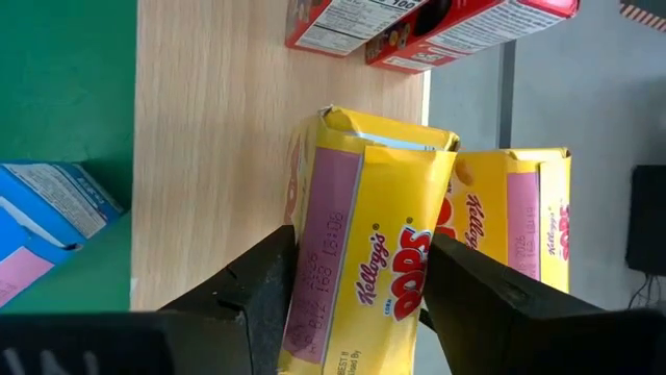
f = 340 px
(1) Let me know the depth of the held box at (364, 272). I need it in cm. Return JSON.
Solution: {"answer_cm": 8.5}
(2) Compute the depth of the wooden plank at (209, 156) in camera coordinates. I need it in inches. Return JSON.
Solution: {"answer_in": 8.1}
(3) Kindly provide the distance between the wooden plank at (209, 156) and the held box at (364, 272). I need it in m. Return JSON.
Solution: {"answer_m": 0.151}
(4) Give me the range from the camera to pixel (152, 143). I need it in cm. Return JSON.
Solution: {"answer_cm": 19.3}
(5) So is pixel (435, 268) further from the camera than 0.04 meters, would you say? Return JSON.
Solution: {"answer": true}
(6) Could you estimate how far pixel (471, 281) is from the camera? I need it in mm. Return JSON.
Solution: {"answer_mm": 72}
